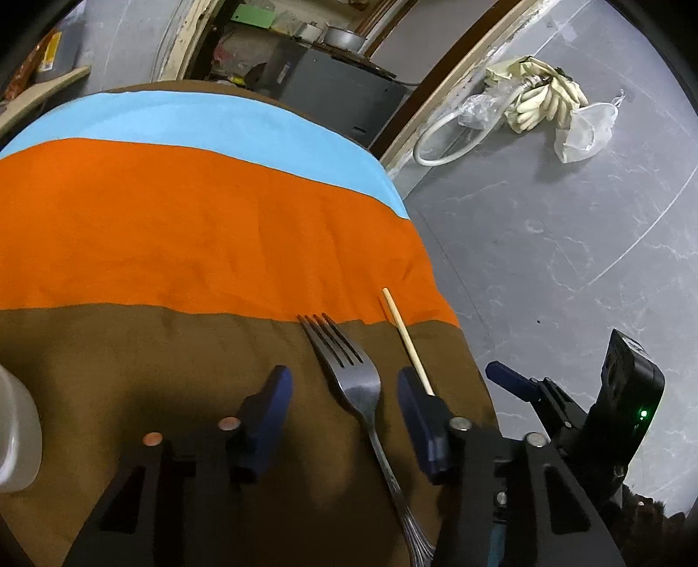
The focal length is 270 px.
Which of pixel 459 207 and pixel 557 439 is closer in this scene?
pixel 557 439

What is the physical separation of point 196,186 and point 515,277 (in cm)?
68.5

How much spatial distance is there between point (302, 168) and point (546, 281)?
595mm

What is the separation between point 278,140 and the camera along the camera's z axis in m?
0.244

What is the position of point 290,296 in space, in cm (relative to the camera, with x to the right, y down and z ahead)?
(-3.1, -0.5, 15.4)

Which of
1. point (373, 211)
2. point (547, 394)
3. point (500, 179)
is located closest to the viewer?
point (547, 394)

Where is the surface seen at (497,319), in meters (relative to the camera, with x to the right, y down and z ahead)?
(0.401, 0.040, 0.623)

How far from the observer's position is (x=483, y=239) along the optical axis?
2.159 feet

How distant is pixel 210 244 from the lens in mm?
140

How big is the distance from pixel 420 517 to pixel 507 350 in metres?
0.613

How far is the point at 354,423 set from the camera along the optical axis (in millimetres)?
126

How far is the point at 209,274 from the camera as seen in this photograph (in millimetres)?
131

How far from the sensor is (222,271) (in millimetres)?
136

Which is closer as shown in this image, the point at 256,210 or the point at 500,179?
the point at 256,210

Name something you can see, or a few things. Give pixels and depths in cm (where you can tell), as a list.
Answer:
- metal fork [355,384]: 12.8 cm
- striped cloth [196,235]: 13.7 cm
- white utensil holder [17,436]

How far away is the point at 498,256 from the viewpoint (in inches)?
24.47

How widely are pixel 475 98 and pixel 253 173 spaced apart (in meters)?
0.647

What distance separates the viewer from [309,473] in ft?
0.329
